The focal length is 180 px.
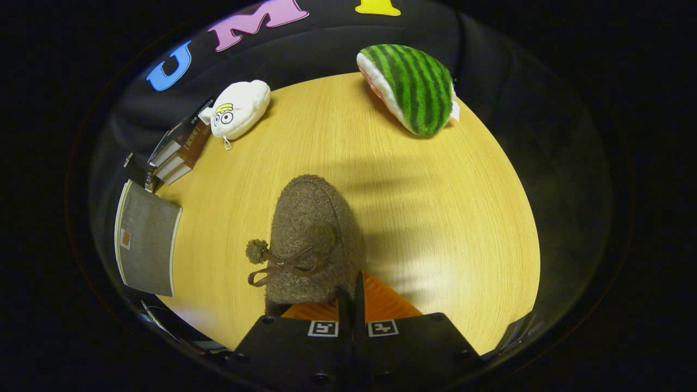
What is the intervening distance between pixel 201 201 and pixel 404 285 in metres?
0.408

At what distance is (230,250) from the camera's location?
0.722 feet

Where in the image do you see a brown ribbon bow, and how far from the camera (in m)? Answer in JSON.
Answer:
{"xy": [282, 266], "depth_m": 0.111}

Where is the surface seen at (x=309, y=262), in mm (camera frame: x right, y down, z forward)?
(-30, 46, 114)

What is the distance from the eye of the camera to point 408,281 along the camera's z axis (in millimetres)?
160

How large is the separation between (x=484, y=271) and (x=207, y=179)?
0.525 meters

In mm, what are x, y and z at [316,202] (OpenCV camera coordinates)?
(-30, -1, 143)

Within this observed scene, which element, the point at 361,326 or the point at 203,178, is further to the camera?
the point at 203,178

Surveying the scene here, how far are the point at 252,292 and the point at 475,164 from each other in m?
0.368

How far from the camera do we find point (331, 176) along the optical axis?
242mm

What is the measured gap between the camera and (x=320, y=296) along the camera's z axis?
98 mm

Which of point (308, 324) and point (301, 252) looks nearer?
point (308, 324)

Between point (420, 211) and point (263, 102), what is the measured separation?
416 millimetres

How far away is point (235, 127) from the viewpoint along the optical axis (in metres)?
0.300

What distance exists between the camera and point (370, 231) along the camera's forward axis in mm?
195

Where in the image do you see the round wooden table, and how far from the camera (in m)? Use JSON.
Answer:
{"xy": [435, 217], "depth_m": 0.186}

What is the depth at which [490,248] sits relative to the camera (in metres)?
0.154

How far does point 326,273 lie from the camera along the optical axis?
0.110 m

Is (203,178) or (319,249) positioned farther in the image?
(203,178)
